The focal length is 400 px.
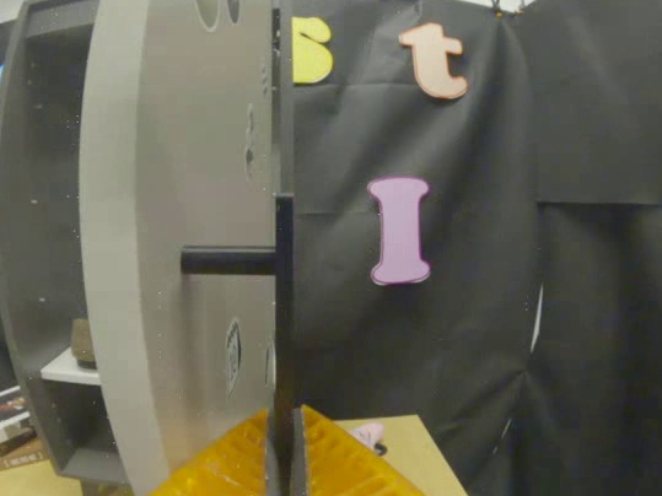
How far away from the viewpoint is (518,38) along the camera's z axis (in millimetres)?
939

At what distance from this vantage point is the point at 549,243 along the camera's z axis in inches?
38.38

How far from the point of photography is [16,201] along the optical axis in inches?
15.61

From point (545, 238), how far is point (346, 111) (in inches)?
26.23

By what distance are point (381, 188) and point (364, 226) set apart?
11.7 centimetres

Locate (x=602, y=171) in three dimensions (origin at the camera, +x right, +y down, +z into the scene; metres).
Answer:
(0.660, -0.209, 0.762)

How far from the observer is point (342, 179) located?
0.966 metres

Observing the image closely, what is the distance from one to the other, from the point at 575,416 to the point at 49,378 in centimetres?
116.8

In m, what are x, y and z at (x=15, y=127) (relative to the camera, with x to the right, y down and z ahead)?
(-0.404, -0.189, 0.370)

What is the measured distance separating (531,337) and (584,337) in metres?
0.193

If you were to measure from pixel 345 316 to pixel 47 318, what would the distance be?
69.4cm

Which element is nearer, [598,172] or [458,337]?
[598,172]

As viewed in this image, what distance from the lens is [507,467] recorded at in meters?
1.008

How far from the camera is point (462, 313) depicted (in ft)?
3.308

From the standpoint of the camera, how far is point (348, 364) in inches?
39.32

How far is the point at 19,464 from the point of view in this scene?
1.681 ft

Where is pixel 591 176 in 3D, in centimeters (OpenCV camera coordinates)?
(65.0, -20.1, 80.0)

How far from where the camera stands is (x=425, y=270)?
994 mm

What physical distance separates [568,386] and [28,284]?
1.206 metres

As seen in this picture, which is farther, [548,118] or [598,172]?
[548,118]

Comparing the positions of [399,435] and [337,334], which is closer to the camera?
[399,435]
